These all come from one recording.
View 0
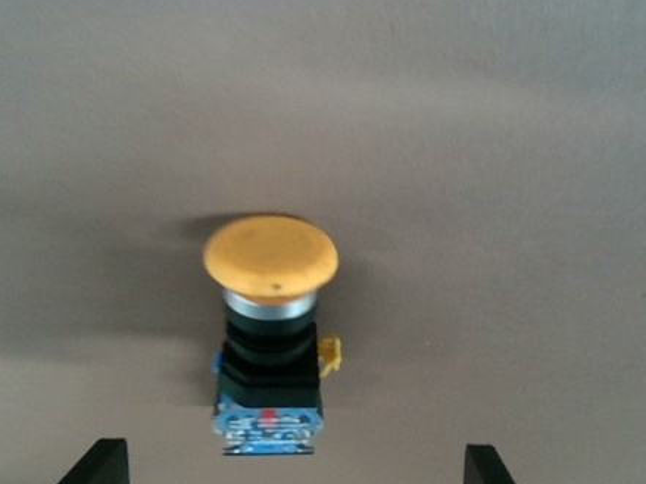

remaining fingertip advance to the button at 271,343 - 15 mm
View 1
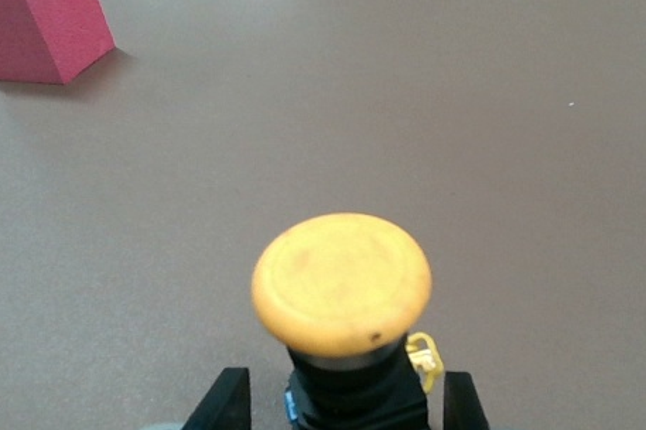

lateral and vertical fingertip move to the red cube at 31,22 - 201 mm to the left, then 161 mm up
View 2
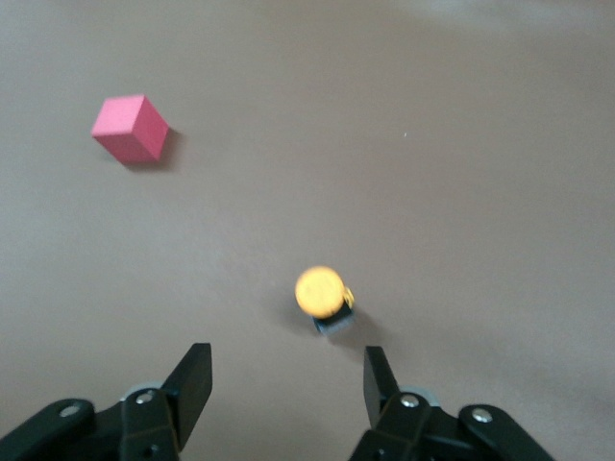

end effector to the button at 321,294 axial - 126 mm
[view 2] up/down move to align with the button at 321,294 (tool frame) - 5 mm up
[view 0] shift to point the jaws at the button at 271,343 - 9 mm to the left, then 35 mm up
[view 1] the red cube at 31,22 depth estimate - 328 mm
